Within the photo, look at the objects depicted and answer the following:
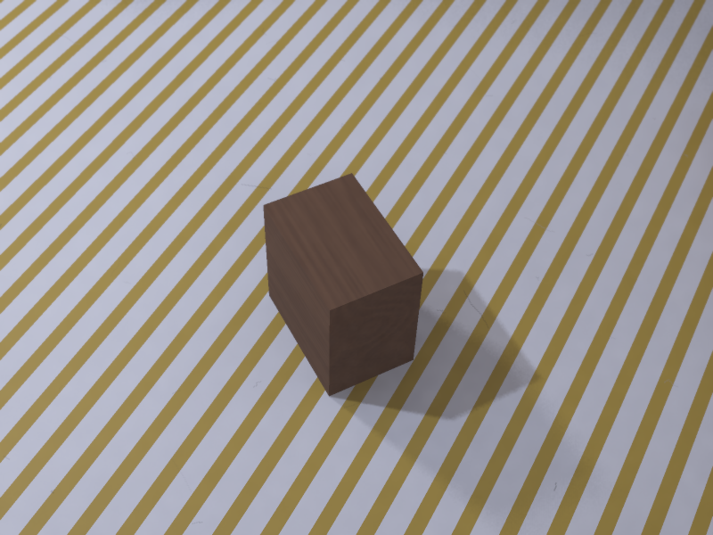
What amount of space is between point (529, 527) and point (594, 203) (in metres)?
0.125

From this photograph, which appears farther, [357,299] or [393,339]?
[393,339]

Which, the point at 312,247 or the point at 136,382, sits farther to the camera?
the point at 136,382

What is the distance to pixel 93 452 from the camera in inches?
11.80

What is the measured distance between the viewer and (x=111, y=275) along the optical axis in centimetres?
34.0

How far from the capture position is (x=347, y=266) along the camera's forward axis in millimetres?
290

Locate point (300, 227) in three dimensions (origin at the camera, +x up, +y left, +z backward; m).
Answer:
(0.011, 0.016, -0.299)

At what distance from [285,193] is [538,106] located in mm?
104

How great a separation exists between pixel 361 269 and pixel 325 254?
0.011m

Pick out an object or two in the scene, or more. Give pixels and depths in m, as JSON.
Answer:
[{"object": "block", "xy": [342, 282], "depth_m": 0.287}]

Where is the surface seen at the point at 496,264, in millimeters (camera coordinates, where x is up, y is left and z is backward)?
(1, -46, -347)

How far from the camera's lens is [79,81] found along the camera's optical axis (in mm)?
398

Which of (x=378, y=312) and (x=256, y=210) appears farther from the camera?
(x=256, y=210)

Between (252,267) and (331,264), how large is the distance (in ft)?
0.195

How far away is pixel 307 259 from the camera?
0.291 meters

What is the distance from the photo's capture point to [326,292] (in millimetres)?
284

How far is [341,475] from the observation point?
29.7 cm

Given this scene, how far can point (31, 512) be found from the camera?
0.288 metres
